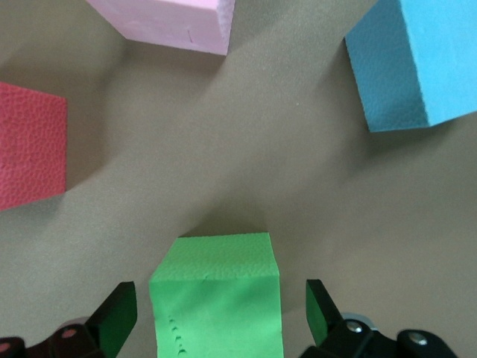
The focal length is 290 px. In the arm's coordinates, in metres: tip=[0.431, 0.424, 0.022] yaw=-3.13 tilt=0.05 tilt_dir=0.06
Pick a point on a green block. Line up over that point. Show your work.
Green block: pixel (215, 298)
Going straight down, the gripper lands at: (221, 285)
Error right in the picture ~ 0.001 m
Error up in the picture ~ 0.011 m, after correcting for the viewing angle (in raw pixels, the point is below the landing spot)
Picture right, in the arm's axes = (cos(yaw), sin(yaw)) = (cos(-3.13), sin(-3.13)) = (-1.000, -0.012)
Picture up, in the arm's axes = (-sin(yaw), cos(yaw)) = (0.012, -1.000)
Move = error right * picture right + error up * picture up = 0.001 * (-1.000, -0.012) + 0.011 * (0.012, -1.000) = (-0.001, -0.011) m
Target = tip + move = (0.431, 0.424) + (-0.001, -0.011) = (0.430, 0.413) m
Distance to move = sqrt((-0.001)**2 + (-0.011)**2) = 0.011 m
Lined up already (within 0.02 m)? 0.011 < 0.02, so yes
